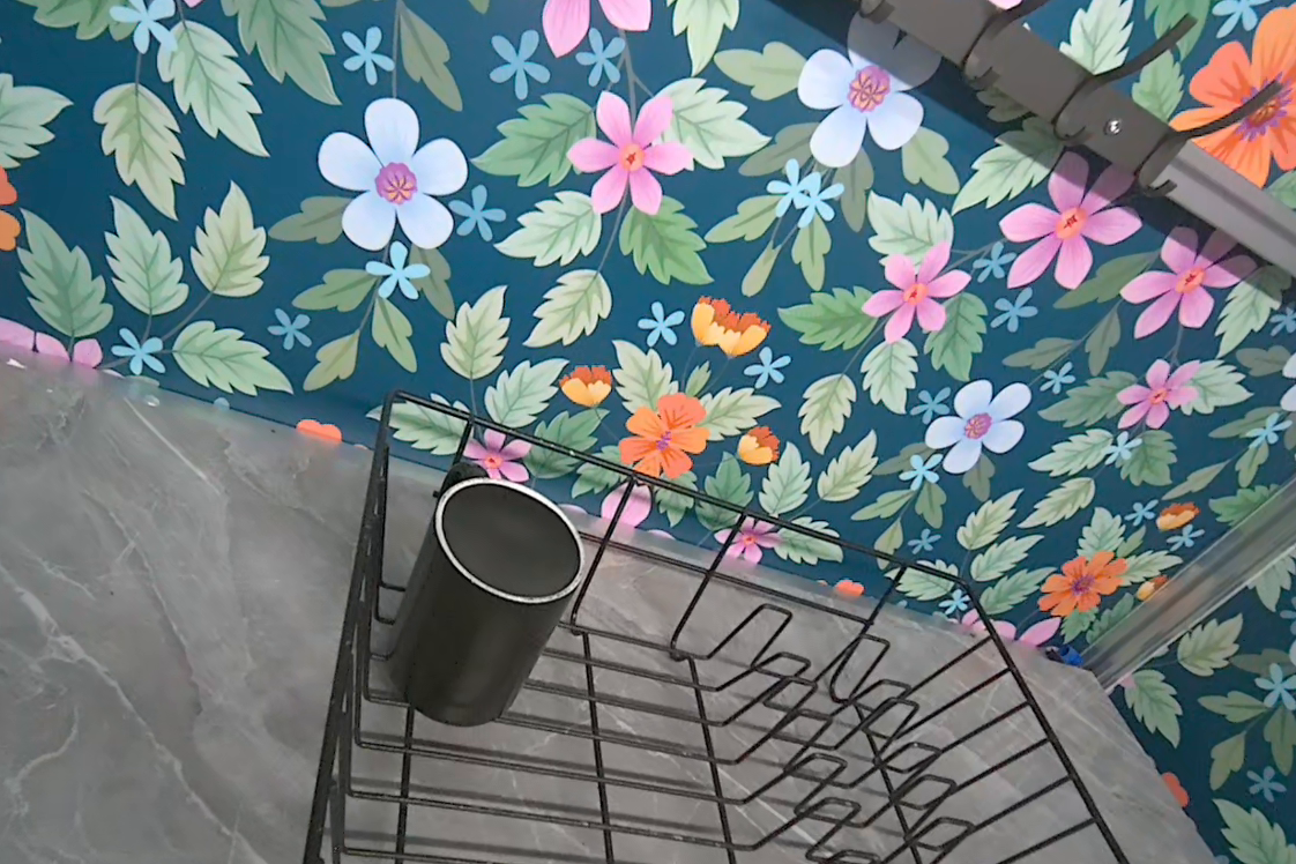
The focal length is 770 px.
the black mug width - 0.074m
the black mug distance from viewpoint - 0.357m
